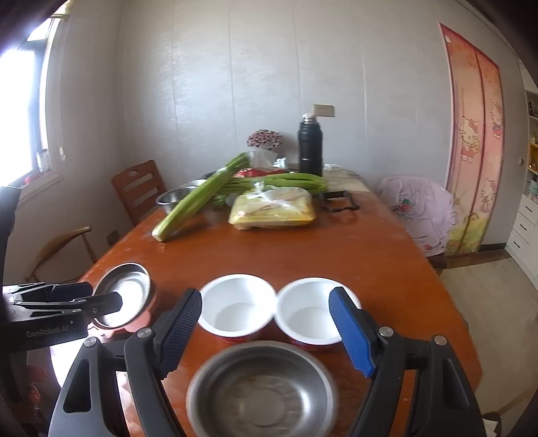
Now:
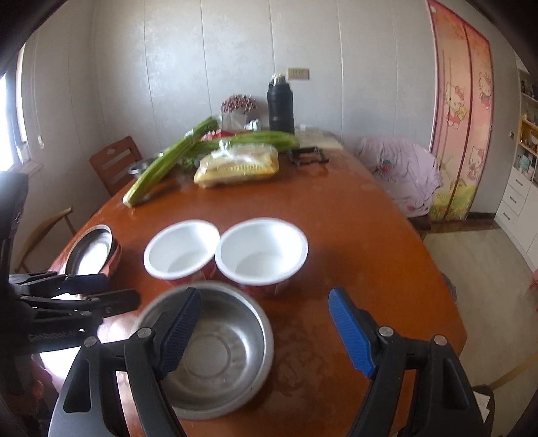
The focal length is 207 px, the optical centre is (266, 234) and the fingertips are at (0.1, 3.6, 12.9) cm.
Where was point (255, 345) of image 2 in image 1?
[314, 395]
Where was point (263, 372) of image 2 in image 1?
[326, 420]
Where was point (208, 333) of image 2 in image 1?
[264, 386]
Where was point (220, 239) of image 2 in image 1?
[276, 297]
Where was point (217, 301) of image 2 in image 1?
[272, 357]
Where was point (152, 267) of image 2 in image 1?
[205, 322]
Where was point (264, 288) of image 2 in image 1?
[321, 346]
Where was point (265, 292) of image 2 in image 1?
[320, 348]
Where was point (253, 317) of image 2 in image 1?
[310, 369]
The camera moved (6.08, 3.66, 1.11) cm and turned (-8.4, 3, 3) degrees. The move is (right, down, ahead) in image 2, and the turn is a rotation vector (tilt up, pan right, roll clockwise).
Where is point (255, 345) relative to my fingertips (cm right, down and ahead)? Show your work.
In image 1: (314, 395)
Lens distortion: too large to triangulate
Estimated depth ≈ 18.2 cm
Right of the camera ≈ -1.1 cm
Down from the camera ≈ 10.8 cm
From the fingertips = (right, down, depth) - fingertips = (-1.1, 10.8, 18.2) - (0.1, 3.6, 12.9) = (-1.2, 7.2, 5.3) cm
Between the fingers? no
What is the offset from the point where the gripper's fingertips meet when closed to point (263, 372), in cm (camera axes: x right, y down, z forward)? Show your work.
In image 1: (326, 420)
Lens distortion: too large to triangulate
Estimated depth ≈ 13.7 cm
Right of the camera ≈ -0.3 cm
Down from the camera ≈ 10.9 cm
From the fingertips = (right, down, depth) - fingertips = (-0.3, 10.9, 13.7) - (0.1, 3.6, 12.9) = (-0.4, 7.3, 0.8) cm
Between the fingers? no
